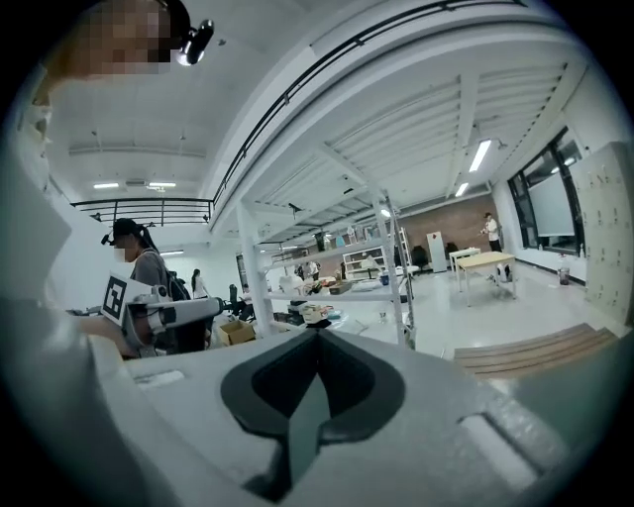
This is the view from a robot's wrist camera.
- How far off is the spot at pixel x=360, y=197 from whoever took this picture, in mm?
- Approximately 1280 mm
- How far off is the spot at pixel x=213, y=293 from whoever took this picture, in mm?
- Approximately 4438 mm
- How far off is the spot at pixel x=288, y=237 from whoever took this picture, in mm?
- Approximately 2385 mm
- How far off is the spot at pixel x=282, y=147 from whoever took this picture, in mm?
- Approximately 1439 mm
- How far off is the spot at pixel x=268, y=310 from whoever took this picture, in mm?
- Approximately 2235 mm
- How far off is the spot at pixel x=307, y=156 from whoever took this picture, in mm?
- Approximately 1960 mm
